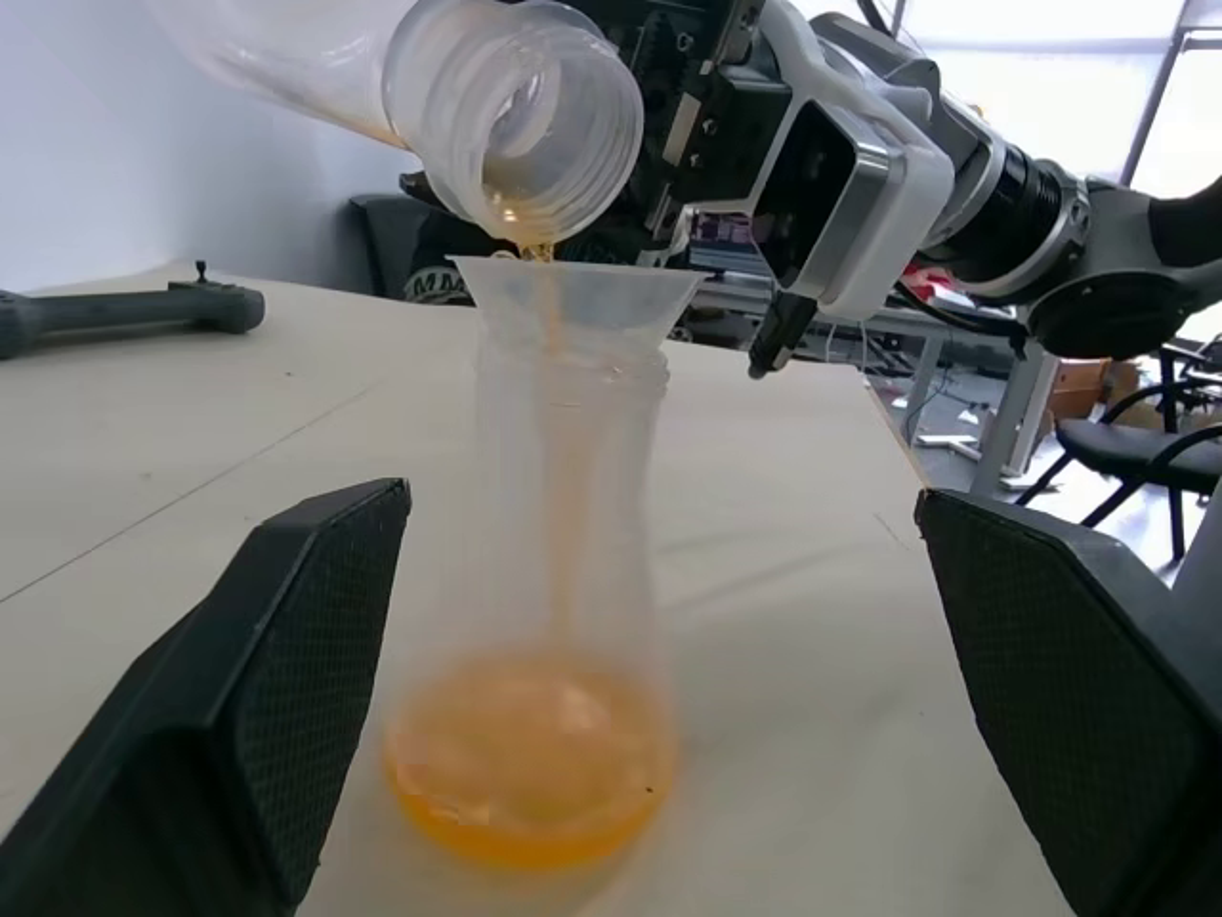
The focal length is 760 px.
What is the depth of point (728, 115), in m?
0.180
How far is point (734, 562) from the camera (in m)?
0.351
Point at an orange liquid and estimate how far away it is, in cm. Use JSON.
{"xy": [531, 759], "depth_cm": 21.6}
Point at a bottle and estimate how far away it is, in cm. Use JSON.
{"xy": [558, 161], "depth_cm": 16.1}
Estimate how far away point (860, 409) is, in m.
0.633
